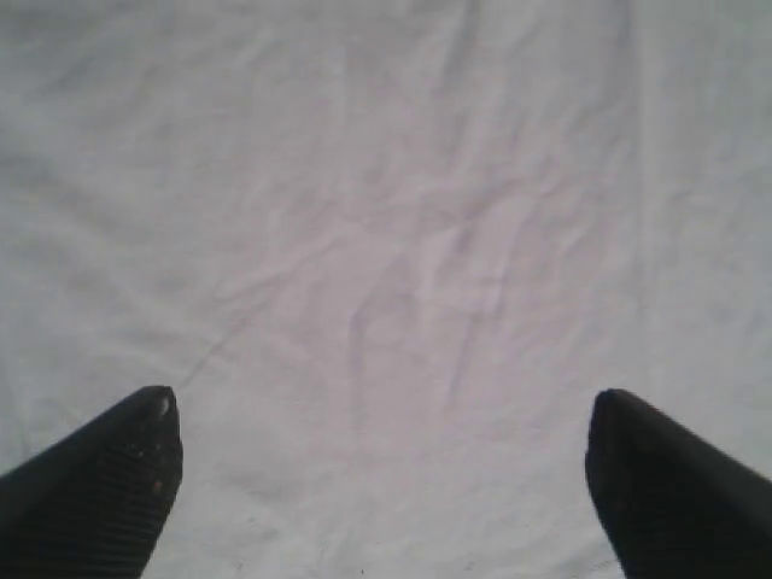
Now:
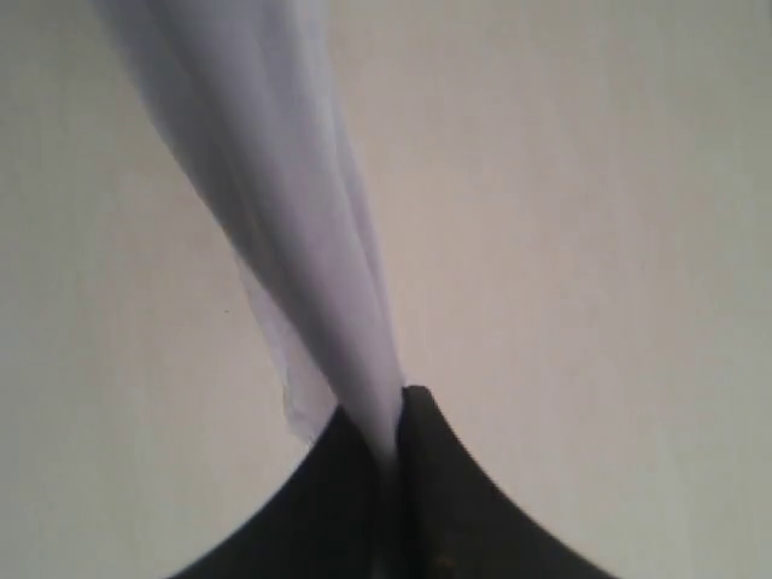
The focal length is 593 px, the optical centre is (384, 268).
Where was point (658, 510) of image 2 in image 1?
out of view
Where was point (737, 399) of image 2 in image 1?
out of view
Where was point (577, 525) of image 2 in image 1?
out of view
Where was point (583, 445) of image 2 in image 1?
out of view
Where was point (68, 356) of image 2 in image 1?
out of view
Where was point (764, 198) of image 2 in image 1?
out of view
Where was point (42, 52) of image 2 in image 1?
out of view
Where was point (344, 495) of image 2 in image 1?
on the gripper
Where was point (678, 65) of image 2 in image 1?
out of view
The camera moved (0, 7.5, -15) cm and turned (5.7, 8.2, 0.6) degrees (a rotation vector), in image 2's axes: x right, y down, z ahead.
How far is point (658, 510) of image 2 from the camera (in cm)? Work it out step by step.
Match in image 1: out of view, so can't triangulate
Estimated depth ~ 44.8 cm
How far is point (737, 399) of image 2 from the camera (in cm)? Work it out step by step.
Match in image 1: out of view, so can't triangulate
Estimated depth ~ 46.6 cm
